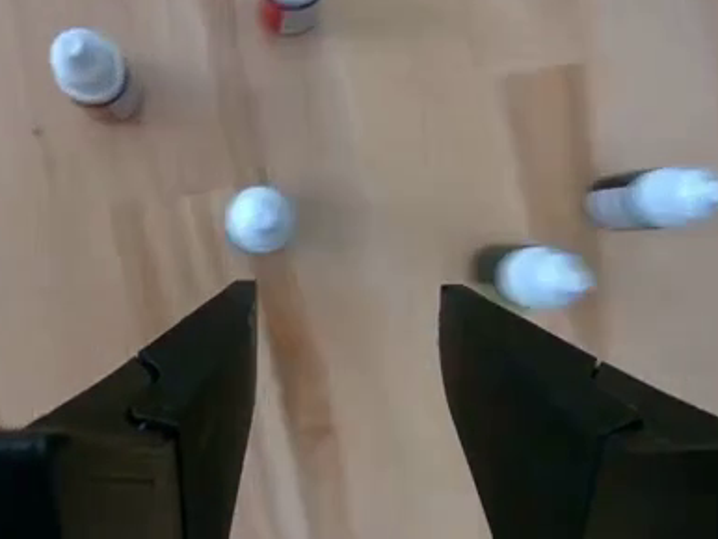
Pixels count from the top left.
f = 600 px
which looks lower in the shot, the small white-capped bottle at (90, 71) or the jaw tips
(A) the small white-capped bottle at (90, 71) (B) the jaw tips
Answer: B
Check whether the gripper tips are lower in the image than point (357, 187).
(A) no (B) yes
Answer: B
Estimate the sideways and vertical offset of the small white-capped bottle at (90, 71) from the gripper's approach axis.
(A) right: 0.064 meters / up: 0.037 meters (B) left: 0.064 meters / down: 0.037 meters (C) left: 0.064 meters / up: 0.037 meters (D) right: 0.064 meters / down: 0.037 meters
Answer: C
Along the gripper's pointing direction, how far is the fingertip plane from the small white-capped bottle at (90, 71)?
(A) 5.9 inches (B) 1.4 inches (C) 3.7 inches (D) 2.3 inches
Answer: D
